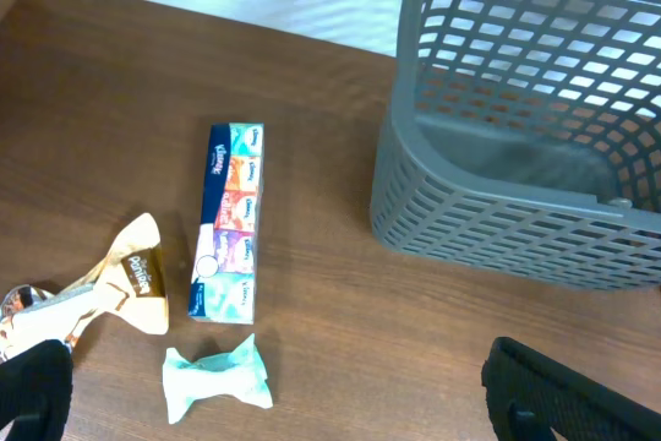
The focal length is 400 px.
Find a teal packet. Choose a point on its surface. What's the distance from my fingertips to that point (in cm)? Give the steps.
Where the fingertips would meet: pixel (291, 362), depth ≈ 9.5 cm
Teal packet: pixel (227, 374), depth ≈ 43.3 cm
Ahead = object depth − fingertip depth = 43.3 − 9.5 = 33.8 cm
Right of the fingertips ≈ -7.3 cm
Down from the fingertips ≈ 13.3 cm
Distance = √(ahead² + right² + down²) = √(33.8² + (-7.3)² + 13.3²) = 37.0 cm
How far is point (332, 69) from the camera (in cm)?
67.5
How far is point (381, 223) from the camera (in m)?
0.491
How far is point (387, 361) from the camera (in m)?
0.499
